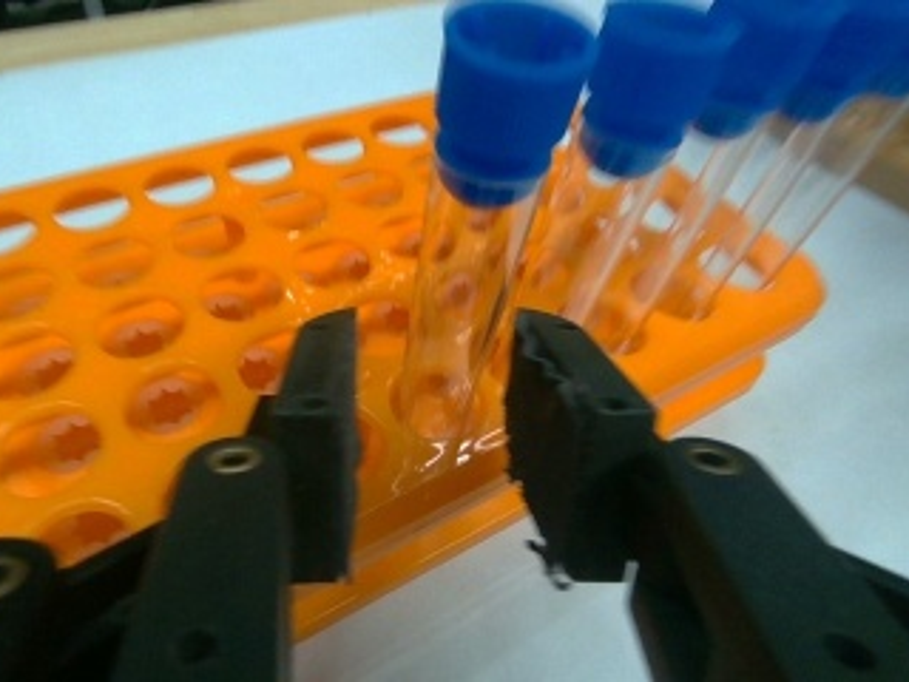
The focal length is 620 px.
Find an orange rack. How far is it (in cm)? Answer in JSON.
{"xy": [38, 333], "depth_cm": 12.7}
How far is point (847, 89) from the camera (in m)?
0.098
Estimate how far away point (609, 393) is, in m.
0.076
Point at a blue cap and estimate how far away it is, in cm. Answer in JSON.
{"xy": [495, 98], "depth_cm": 6.4}
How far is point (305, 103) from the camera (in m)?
0.288
